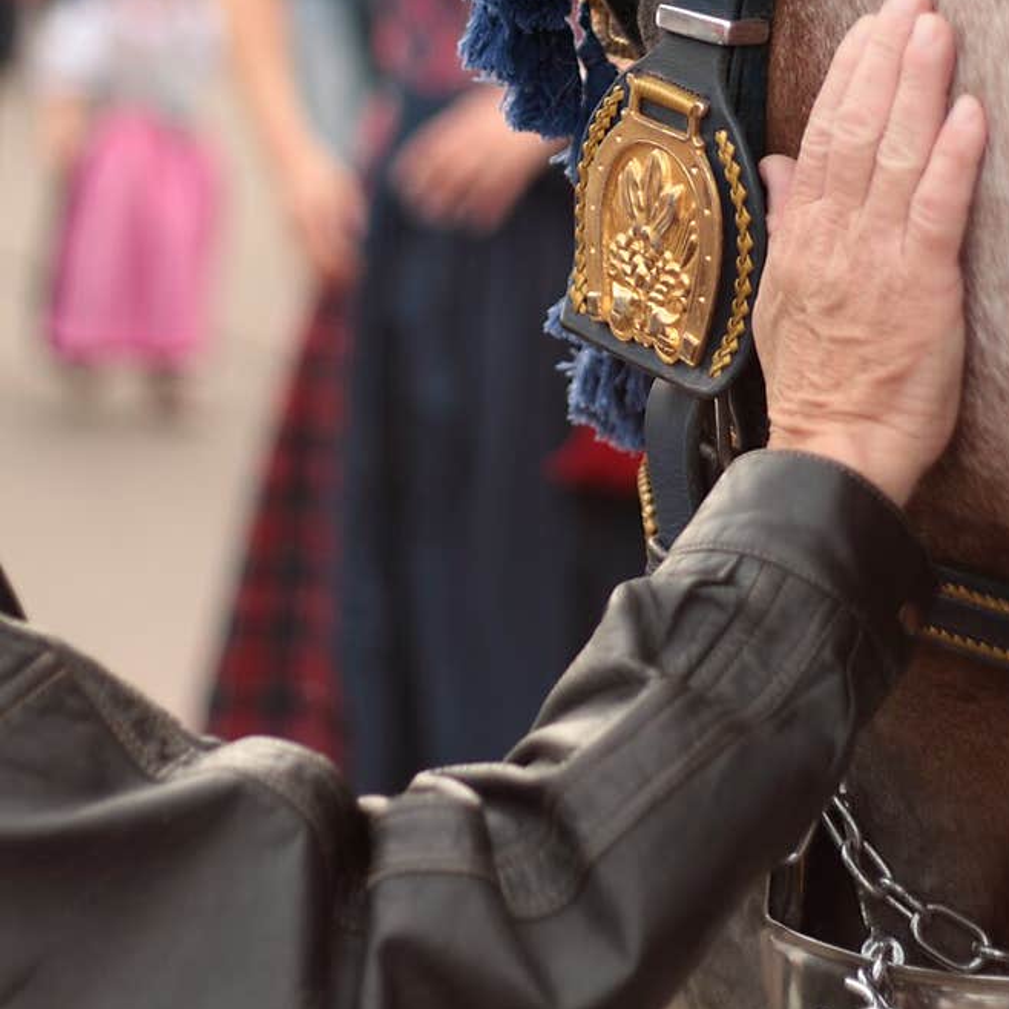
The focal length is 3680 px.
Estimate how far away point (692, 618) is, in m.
1.343
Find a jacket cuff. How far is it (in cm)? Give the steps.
Pixel: (819, 537)
Opposite edges: (719, 480), (930, 600)
Size in the image = √((930 − 719)² + (600 − 480)²) = 243 px
Actual size ≈ 8.9 cm
Depth = focal length × actual size ÷ size in the image = 3680 × 8.9 ÷ 243 = 134.8 cm
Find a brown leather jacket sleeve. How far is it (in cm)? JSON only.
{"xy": [640, 781], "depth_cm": 130.6}
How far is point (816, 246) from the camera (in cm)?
138.3
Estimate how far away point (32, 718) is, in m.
1.345
